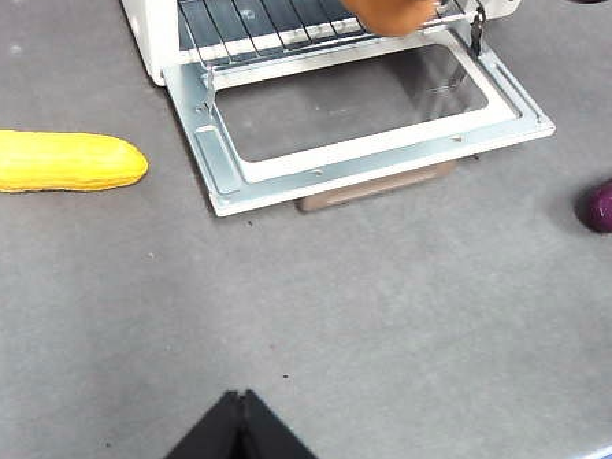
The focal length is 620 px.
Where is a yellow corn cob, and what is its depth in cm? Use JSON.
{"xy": [11, 160], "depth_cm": 48.2}
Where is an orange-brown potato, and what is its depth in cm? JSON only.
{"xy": [388, 14], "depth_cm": 40.2}
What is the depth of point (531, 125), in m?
0.51
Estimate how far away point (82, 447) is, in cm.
41.9
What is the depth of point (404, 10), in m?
0.40
